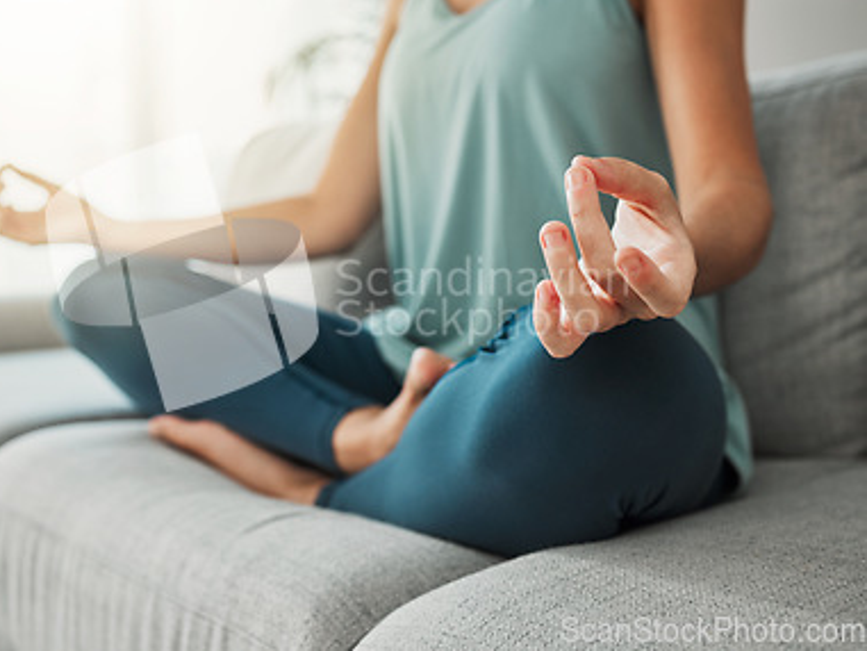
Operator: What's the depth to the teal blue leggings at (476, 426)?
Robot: Maybe 120.4 cm.
